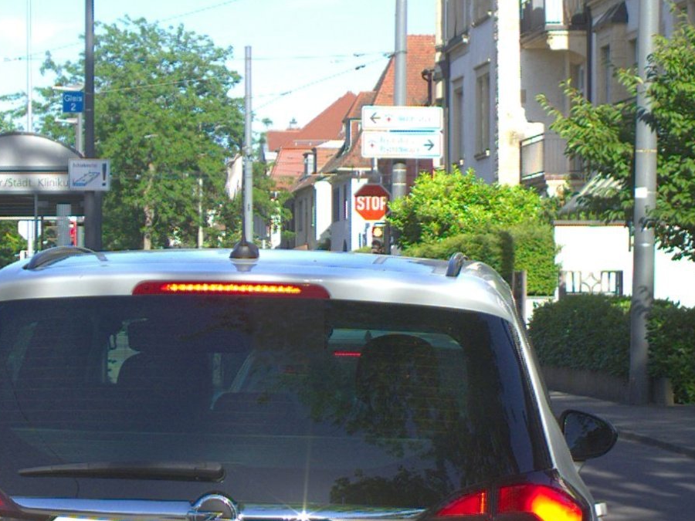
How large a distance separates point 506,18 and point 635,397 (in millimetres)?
33819

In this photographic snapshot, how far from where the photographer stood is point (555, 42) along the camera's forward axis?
6641cm

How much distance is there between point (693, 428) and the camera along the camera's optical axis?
29.3m

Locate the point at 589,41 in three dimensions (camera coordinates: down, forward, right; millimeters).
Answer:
(-5231, 64218, 5820)

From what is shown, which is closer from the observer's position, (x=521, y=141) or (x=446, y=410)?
(x=446, y=410)

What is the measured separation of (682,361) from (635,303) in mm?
3095

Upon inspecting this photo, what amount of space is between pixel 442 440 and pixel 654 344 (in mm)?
30140

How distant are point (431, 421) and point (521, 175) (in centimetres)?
6174

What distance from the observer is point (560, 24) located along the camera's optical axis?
215 ft

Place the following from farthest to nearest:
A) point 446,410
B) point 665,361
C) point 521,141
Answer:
1. point 521,141
2. point 665,361
3. point 446,410

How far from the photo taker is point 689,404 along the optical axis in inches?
1348

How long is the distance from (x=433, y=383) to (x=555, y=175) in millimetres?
61466

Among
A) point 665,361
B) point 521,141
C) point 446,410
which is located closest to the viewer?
point 446,410

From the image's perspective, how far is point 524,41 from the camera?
6730 cm

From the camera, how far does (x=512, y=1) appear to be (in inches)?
2714

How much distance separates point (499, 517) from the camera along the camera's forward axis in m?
5.90

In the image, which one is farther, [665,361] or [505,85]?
[505,85]

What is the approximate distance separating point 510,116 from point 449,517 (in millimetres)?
64086

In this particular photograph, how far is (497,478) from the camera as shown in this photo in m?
5.95

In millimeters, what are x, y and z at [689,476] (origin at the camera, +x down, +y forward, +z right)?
(1851, 22950, 2940)

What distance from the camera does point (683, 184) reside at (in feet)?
120

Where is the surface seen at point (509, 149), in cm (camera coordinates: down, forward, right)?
(-285, 6879, 417)

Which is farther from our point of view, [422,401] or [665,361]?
[665,361]
